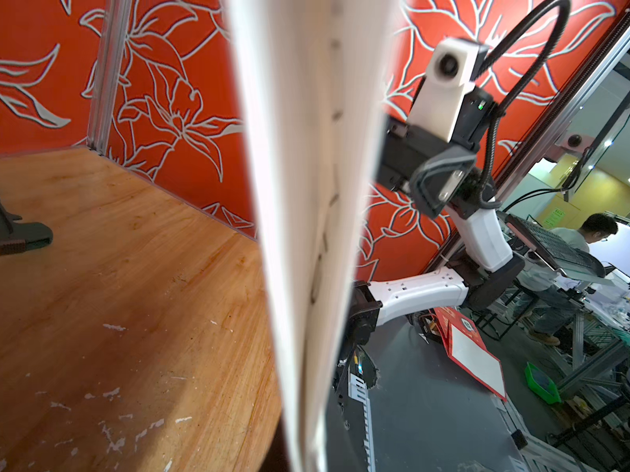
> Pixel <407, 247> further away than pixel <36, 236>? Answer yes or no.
yes
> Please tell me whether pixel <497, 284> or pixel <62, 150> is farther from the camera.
Comparing how far pixel <497, 284> and pixel <62, 150> are from the camera, the farther is pixel <62, 150>.
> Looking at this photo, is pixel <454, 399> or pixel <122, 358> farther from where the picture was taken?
Between pixel <454, 399> and pixel <122, 358>, the more distant from the lens is pixel <454, 399>.
